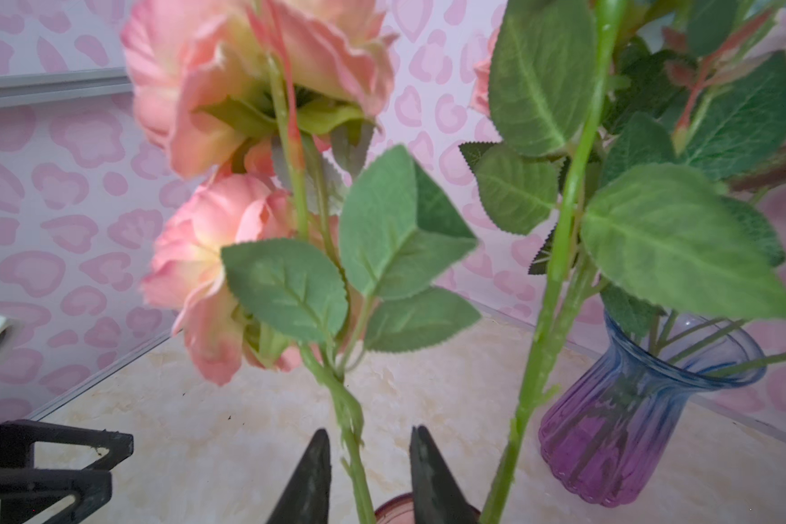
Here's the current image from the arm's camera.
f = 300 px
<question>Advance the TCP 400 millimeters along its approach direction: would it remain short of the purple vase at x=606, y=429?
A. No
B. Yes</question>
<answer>A</answer>
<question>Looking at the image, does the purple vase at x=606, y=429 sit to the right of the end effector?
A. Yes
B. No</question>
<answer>A</answer>
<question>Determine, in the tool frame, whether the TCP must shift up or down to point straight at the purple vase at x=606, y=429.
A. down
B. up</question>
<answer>A</answer>
